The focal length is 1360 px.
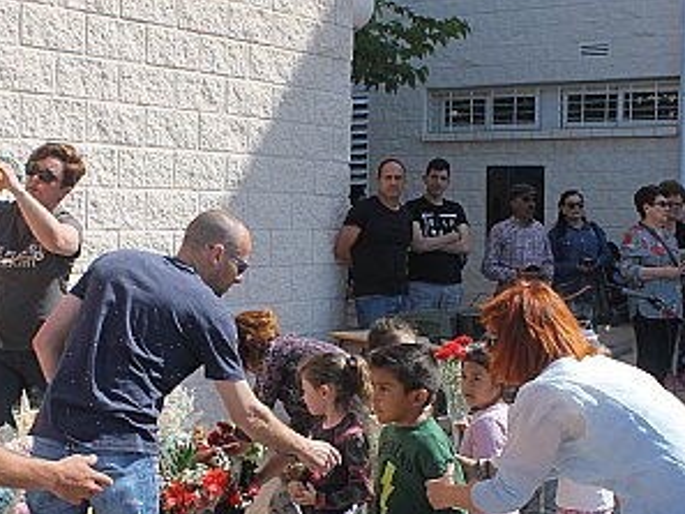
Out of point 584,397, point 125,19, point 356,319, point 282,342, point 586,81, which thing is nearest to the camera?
point 584,397

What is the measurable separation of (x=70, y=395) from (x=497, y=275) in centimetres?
750

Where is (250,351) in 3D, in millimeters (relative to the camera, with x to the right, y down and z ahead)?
(-395, 405, 5818)

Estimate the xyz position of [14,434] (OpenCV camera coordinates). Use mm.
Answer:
(-1508, 816, 6181)

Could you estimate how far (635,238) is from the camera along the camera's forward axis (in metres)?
12.0

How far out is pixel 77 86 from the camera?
25.0ft

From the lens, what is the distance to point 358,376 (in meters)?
5.25

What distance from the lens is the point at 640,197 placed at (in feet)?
40.7

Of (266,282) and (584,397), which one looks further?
(266,282)

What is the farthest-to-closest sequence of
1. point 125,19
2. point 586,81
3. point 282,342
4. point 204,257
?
point 586,81 → point 125,19 → point 282,342 → point 204,257

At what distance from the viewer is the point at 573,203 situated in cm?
1278

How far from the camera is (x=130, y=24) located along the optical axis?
7.95 metres

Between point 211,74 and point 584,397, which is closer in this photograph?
point 584,397

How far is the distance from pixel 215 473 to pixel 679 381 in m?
7.20

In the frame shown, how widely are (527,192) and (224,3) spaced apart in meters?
4.05

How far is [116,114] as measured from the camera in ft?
25.8

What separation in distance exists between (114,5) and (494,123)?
10538 millimetres

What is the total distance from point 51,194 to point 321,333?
362cm

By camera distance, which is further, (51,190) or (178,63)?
(178,63)

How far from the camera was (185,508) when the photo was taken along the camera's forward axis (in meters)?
5.83

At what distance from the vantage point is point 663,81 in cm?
1663

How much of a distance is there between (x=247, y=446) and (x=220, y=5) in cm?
330

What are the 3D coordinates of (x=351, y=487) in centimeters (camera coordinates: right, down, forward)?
(4, 91, 536)
